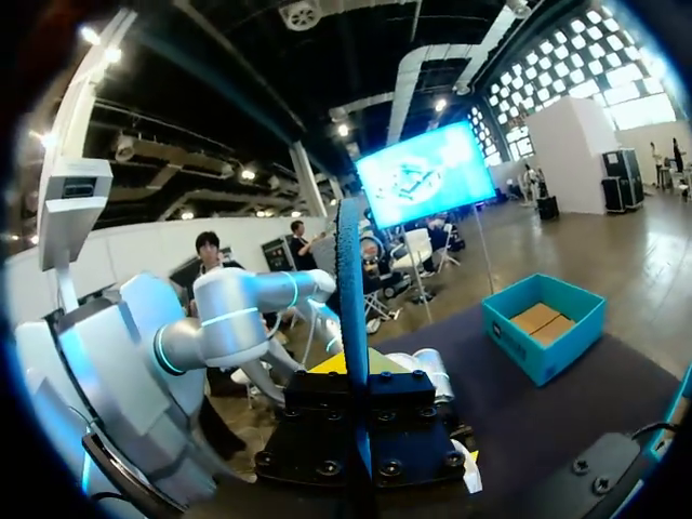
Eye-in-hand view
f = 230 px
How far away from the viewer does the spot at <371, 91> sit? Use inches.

172.9 inches from the camera.

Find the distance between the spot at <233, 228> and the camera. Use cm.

The spot at <233, 228> sits about 406.9 centimetres away.

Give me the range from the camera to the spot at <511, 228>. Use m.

The depth is 4.466 metres.

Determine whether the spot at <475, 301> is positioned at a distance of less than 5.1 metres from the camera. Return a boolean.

true

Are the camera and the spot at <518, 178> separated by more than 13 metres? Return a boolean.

false

